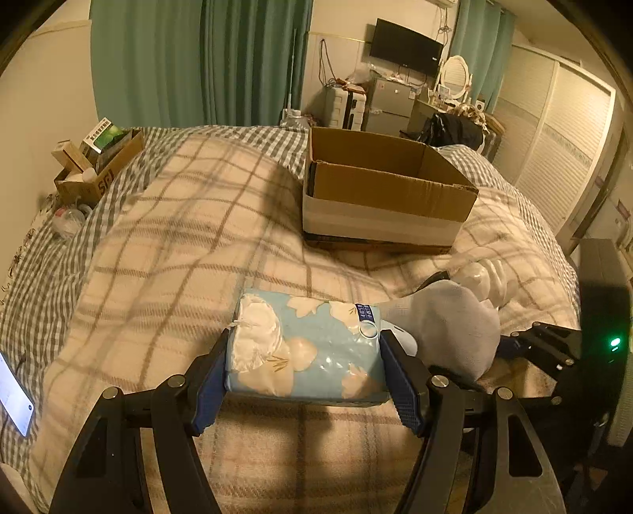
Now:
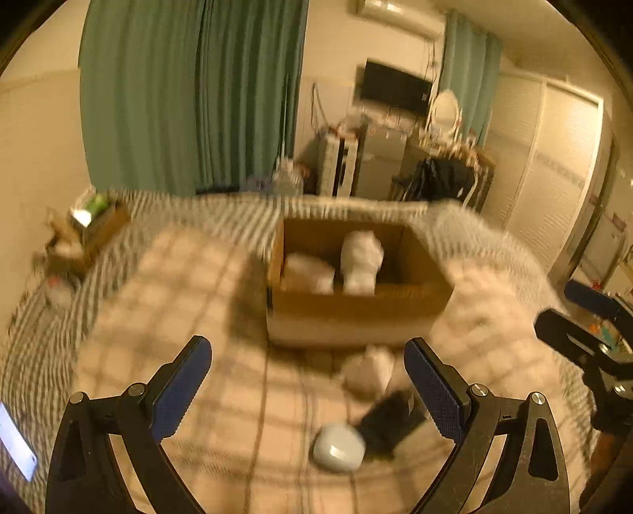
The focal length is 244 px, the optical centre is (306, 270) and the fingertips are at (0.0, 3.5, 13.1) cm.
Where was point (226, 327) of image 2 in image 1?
[261, 215]
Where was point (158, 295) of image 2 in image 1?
[185, 189]
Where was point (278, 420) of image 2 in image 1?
[325, 293]
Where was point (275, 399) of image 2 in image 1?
[319, 276]
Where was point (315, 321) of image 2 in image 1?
[352, 208]
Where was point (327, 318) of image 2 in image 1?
[364, 206]
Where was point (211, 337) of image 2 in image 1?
[246, 221]
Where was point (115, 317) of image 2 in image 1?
[137, 211]
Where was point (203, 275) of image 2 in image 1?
[233, 173]
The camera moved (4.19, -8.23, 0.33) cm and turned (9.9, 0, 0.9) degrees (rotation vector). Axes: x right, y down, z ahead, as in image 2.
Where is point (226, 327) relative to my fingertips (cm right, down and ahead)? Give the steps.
Match in image 1: (261, 215)
Lens distortion: too large to triangulate
Estimated depth ≈ 26.7 cm
Right of the camera ≈ -9.3 cm
Down from the camera ≈ 6.6 cm
Offset = (right, down, depth) - fingertips = (-9.3, 6.6, 26.7) - (0.0, 3.5, 13.1) = (-9.3, 3.1, 13.6) cm
Would closing now pinch that exact spot? no
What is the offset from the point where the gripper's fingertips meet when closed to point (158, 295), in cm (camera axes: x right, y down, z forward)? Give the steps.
Match in image 1: (185, 189)
Lens distortion: too large to triangulate
Estimated depth ≈ 26.4 cm
Right of the camera ≈ -18.6 cm
Down from the camera ≈ 3.1 cm
Offset = (right, down, depth) - fingertips = (-18.6, 3.1, 26.4) - (0.0, 3.5, 13.1) = (-18.6, -0.4, 13.3) cm
Would closing now pinch that exact spot? no
